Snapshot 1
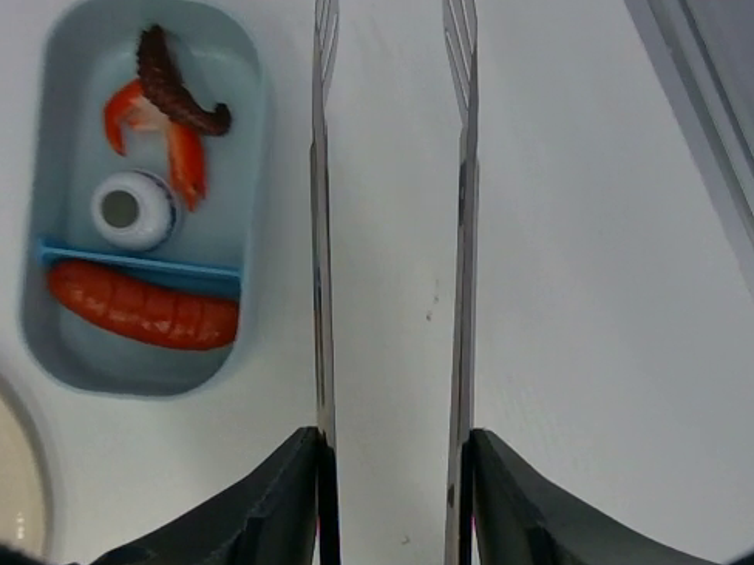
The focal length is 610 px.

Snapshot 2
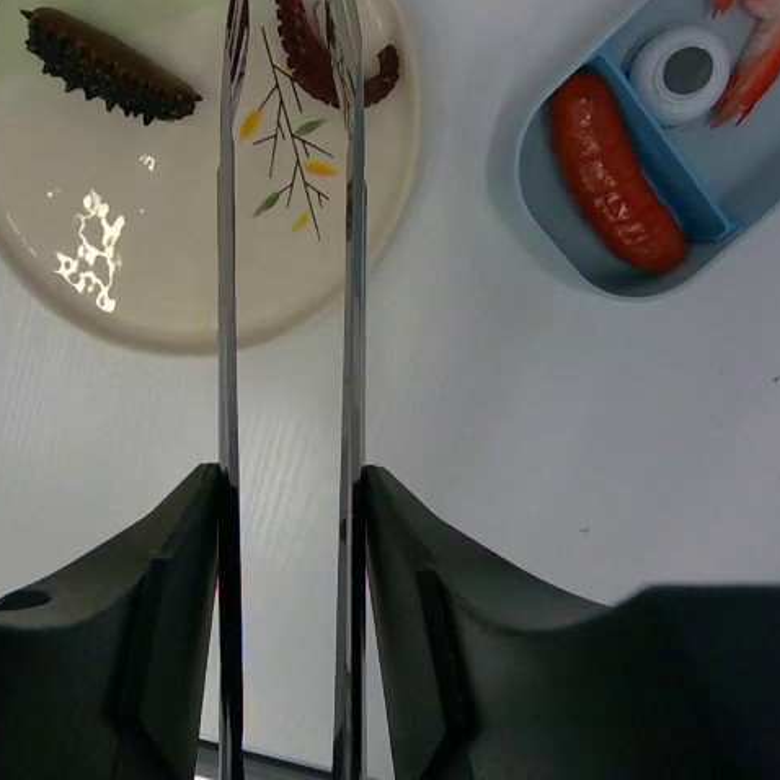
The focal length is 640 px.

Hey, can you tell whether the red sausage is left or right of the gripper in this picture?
right
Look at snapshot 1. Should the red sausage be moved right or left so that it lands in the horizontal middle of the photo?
right
